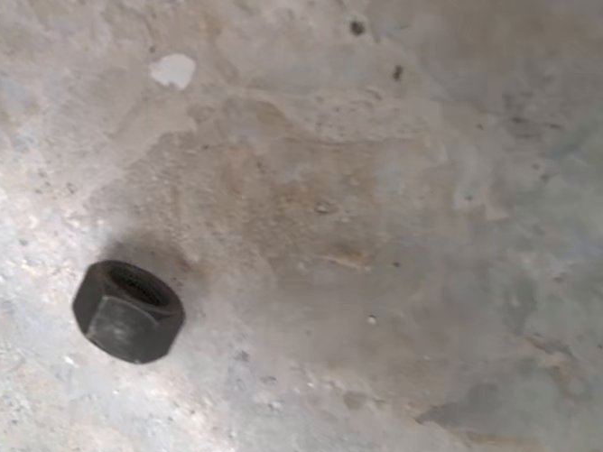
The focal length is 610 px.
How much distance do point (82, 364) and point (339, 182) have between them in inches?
2.85

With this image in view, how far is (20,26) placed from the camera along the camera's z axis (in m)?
0.12

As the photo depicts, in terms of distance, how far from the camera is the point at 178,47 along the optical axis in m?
0.13

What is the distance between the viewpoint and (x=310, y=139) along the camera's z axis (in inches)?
5.28

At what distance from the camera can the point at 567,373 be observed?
0.504 feet

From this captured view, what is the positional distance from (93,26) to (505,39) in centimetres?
8.4

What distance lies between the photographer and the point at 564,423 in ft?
0.51

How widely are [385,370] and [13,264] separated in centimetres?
9.0

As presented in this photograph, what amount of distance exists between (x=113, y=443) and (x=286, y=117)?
0.281 ft

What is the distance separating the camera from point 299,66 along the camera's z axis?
5.14 inches

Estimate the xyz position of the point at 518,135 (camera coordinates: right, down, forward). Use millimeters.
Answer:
(43, -17, 140)

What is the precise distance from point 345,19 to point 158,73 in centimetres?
4.0

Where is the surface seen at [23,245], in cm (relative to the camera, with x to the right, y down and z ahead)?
(-6.5, 0.4, 13.1)

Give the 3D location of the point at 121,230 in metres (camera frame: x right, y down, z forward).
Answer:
(-0.042, 0.001, 0.133)

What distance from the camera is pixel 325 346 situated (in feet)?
0.48

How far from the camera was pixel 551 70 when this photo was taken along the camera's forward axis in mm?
137

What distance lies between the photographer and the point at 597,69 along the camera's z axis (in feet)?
0.46

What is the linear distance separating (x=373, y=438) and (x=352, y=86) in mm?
78
